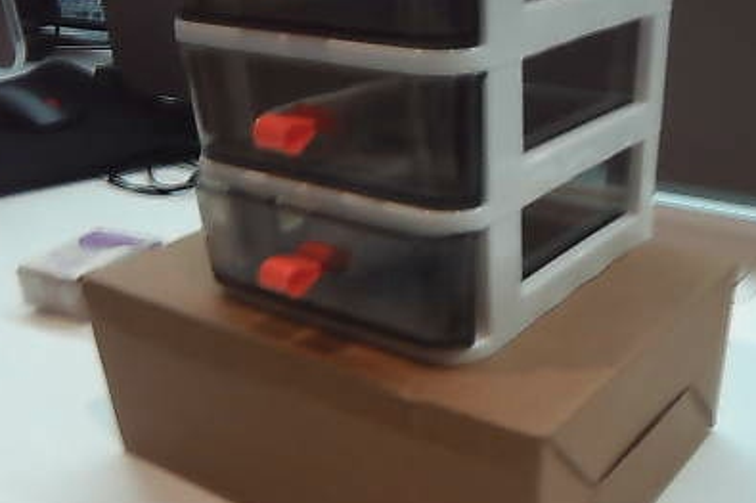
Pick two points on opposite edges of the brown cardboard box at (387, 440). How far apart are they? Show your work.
Real size ≈ 27.3 cm
Edges: (126, 446), (704, 434)
Size in pixels = √((704 − 126)² + (446 − 434)²) = 578 px
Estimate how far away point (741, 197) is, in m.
0.71
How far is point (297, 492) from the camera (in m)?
0.35
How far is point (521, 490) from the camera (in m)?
0.27
